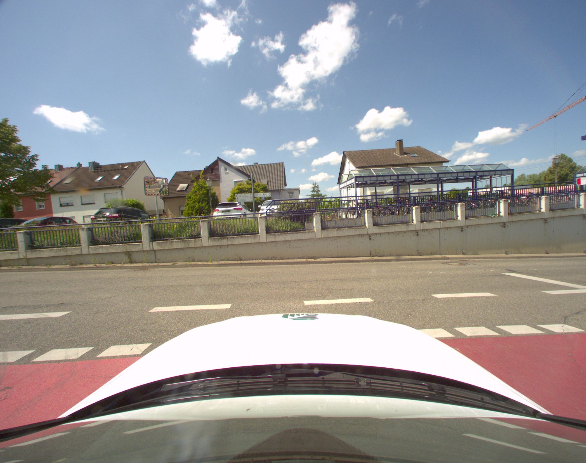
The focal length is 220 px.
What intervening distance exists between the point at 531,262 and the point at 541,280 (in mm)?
4988

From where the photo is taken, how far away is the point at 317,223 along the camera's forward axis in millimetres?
10306

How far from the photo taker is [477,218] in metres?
11.4

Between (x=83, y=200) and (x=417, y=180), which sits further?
(x=83, y=200)

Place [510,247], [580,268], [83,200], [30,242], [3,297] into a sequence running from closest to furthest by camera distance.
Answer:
[3,297] < [580,268] < [30,242] < [510,247] < [83,200]

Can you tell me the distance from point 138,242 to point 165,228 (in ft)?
4.34

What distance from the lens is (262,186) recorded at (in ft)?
83.1

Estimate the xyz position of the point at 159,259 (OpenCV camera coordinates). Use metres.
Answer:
(-6.14, 1.30, 9.77)

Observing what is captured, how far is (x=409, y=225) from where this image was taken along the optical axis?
10901mm

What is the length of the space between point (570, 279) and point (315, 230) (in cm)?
841

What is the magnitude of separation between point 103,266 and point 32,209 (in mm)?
39886

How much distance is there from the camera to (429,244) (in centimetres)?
1120

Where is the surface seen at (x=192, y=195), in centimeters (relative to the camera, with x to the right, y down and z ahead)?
(-1205, -396, 2522)

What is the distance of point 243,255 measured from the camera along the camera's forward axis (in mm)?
10106

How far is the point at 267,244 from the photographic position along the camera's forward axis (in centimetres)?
1015

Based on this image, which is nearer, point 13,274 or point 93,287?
point 93,287

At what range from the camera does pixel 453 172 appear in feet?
45.9

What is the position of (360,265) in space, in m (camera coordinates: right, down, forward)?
(2.70, 1.46, 9.25)

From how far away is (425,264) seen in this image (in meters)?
9.53

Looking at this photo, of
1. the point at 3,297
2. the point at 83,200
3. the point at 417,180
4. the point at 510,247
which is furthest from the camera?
the point at 83,200

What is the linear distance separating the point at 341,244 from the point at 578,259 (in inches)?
460

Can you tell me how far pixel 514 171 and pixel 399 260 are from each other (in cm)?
1171
